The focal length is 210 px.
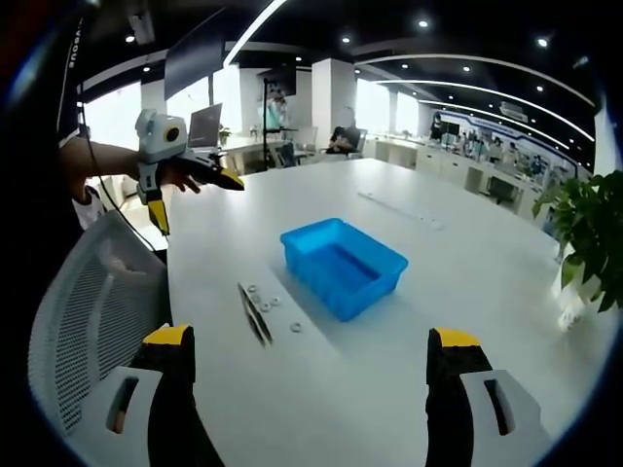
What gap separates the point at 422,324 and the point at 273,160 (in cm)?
257.8

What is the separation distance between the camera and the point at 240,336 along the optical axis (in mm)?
223

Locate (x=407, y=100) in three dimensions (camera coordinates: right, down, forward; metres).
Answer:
(2.459, -3.626, 4.132)

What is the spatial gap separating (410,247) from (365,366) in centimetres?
27.2

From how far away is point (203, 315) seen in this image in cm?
24.2

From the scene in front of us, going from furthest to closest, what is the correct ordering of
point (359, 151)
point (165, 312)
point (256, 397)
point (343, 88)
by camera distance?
point (343, 88), point (359, 151), point (165, 312), point (256, 397)

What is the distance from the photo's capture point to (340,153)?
2412 mm

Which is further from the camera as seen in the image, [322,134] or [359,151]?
[322,134]

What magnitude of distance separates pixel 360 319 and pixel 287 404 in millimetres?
141

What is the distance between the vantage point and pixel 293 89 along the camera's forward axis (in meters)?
1.538

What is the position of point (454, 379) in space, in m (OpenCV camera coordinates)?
(0.055, 0.055, 0.052)

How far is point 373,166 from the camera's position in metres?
1.040

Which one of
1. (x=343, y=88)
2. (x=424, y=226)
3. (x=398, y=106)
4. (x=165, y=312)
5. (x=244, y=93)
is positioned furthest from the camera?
(x=398, y=106)

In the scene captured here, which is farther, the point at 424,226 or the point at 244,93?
the point at 244,93

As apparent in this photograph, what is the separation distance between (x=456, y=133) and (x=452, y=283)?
5.031 metres

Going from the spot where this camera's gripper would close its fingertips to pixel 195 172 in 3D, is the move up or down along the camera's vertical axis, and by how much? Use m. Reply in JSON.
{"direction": "up", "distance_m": 0.162}

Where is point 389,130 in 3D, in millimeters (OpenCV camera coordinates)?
(1818, -2576, 4226)

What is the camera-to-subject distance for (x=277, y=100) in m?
1.894

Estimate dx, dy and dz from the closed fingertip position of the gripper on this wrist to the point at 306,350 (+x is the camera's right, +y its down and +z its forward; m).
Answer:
(-0.013, 0.067, 0.086)

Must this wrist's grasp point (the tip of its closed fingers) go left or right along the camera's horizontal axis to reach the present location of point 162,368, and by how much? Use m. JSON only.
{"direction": "left", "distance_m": 0.068}

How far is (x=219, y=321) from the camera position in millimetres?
238

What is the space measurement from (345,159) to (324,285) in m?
2.266

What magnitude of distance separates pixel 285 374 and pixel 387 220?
16.55 inches

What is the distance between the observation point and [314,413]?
145mm

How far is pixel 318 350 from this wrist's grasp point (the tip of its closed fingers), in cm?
10.9

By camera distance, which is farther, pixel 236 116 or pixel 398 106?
pixel 398 106

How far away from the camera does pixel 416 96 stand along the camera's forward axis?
413.9cm
